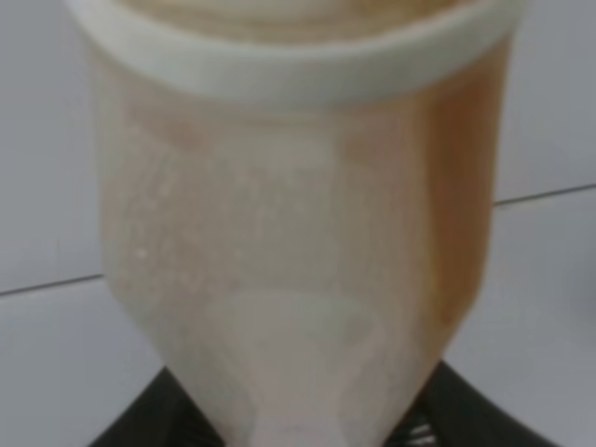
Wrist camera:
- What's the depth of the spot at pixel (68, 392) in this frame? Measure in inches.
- 10 inches
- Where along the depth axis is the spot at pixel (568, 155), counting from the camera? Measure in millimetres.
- 259 millimetres
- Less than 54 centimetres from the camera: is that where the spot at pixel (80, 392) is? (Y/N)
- Y
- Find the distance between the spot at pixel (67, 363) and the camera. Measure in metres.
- 0.26 metres
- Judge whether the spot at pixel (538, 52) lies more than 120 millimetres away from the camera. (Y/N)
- Y
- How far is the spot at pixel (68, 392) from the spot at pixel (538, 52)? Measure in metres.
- 0.25 metres
